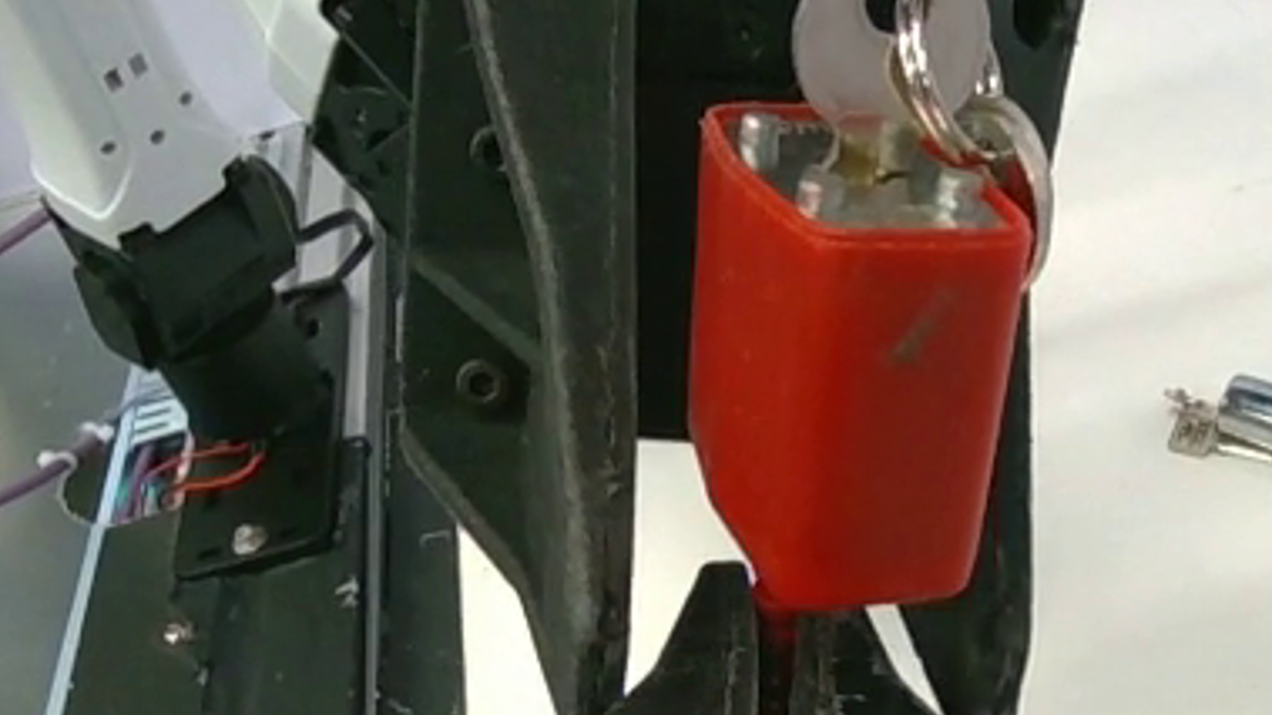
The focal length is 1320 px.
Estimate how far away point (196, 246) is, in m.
0.53
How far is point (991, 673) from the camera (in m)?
0.12
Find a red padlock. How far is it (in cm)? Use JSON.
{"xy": [857, 300], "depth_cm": 9.7}
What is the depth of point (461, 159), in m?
0.16
